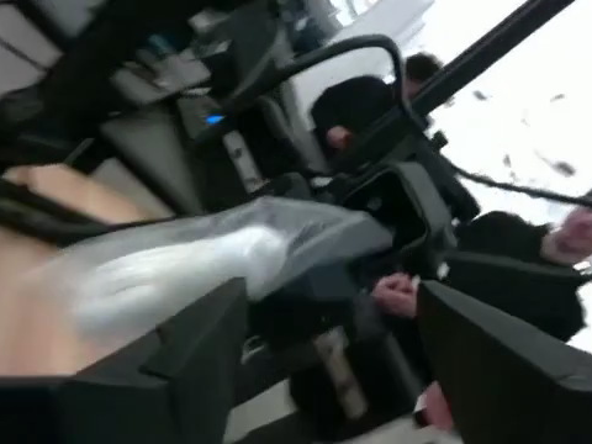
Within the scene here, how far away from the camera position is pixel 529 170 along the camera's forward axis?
349.7cm

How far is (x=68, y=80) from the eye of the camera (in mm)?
411

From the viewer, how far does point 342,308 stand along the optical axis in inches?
7.75

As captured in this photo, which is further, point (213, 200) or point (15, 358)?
point (15, 358)

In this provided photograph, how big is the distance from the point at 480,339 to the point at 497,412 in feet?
0.04

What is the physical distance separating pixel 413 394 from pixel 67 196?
2.069ft

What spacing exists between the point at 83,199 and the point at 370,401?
0.63 metres

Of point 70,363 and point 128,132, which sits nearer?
point 70,363

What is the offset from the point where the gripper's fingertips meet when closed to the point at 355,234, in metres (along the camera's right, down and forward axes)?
(0.021, -0.013, 0.101)

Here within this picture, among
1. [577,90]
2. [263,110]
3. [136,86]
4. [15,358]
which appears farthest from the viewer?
[577,90]

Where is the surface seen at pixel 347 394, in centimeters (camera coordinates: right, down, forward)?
(2.7, 8.9, 20.6)

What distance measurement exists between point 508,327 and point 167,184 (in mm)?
816

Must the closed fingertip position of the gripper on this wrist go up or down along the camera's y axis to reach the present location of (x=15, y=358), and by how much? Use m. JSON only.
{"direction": "down", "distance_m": 0.128}

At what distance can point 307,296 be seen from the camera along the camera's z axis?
0.19m

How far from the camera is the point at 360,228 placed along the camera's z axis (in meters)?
0.21

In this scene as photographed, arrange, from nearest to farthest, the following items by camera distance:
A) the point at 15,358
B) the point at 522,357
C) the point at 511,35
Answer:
the point at 522,357
the point at 15,358
the point at 511,35

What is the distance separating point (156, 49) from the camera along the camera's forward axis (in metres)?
1.00

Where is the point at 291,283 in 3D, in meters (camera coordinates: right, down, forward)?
(-0.002, 0.028, 0.184)

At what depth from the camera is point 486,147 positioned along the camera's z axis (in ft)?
12.17

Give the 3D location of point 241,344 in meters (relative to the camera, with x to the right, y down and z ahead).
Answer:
(-0.013, 0.030, 0.097)

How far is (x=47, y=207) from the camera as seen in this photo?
1.880ft

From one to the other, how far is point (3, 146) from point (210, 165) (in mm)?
329

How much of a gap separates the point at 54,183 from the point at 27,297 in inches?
8.95

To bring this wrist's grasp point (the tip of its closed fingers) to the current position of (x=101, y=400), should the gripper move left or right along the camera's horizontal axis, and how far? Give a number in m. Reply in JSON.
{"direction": "left", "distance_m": 0.031}

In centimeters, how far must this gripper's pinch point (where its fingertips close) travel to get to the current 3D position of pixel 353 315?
9.9

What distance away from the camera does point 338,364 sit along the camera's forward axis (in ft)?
0.69
